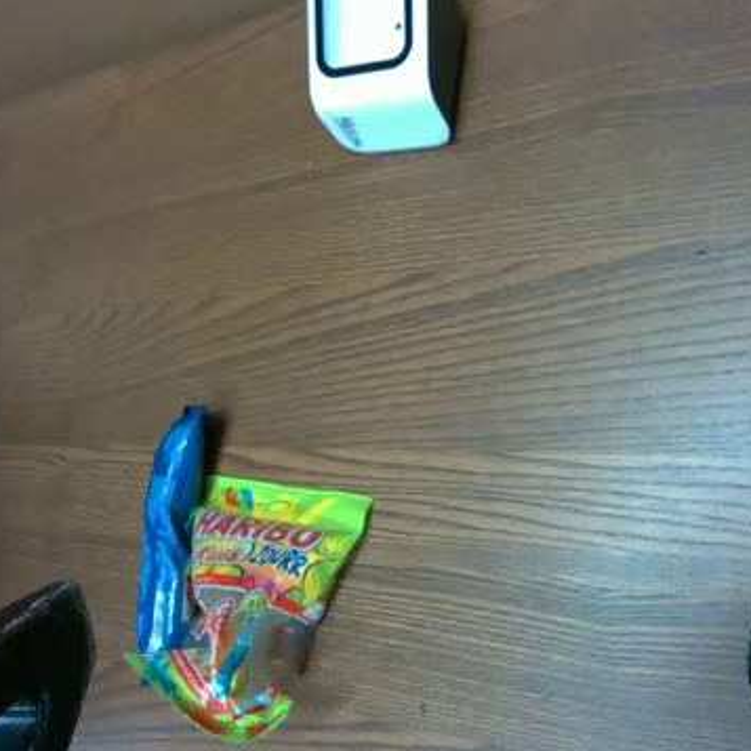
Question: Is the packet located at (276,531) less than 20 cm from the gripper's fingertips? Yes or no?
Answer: No.

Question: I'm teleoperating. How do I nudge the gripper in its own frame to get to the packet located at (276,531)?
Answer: Left 9.2 cm, down 20.6 cm and forward 28.3 cm.

